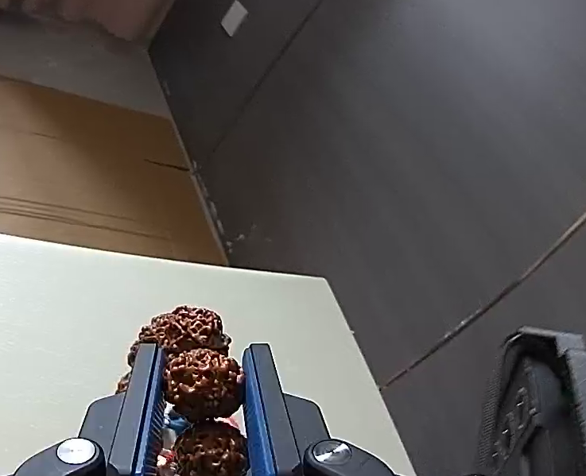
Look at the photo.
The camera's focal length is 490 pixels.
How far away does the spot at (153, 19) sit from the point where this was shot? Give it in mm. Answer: 1509 mm
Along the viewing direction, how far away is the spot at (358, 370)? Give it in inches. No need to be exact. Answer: 16 in
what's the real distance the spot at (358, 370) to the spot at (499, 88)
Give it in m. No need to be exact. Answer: 0.54 m
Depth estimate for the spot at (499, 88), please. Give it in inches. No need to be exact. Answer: 28 in
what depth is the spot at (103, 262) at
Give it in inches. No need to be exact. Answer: 12 in
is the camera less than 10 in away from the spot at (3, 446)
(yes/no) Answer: yes
